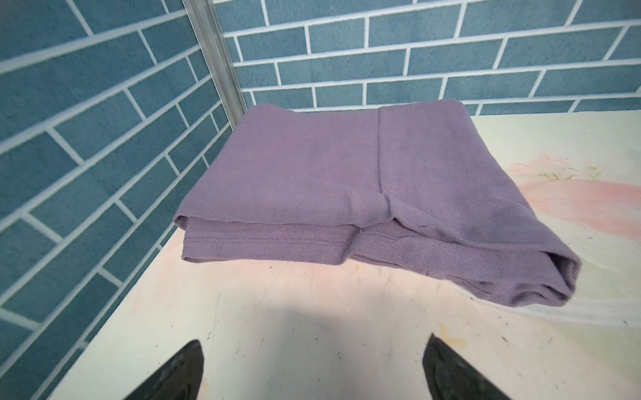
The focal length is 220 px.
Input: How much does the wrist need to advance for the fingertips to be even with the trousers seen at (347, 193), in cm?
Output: About 13.9 cm.
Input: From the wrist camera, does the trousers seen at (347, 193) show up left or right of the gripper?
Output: Right.
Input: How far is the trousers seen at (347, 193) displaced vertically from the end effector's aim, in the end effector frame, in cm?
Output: 0.3 cm up.
